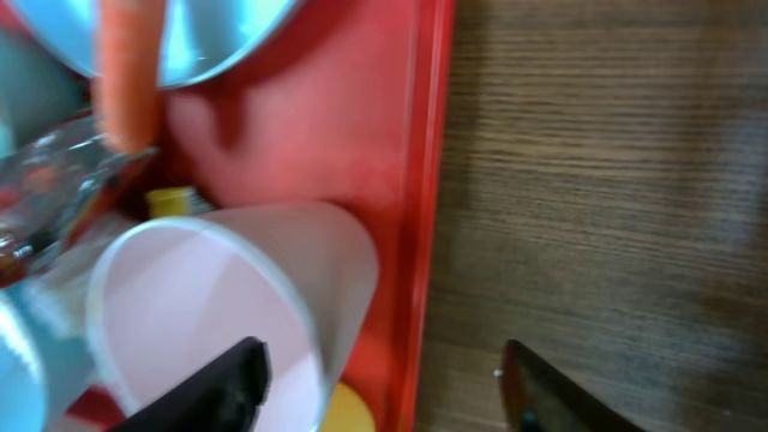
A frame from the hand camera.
From the fingertips, the distance to the red tray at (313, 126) comes to 0.113 m.
To line the gripper up with the smooth orange carrot, it needs to move 0.097 m to the left.
To face the smooth orange carrot head-on, the arm should shift in its camera frame up.
Depth-wise, along the approach, the smooth orange carrot lies in front of the fingers by 0.080 m.
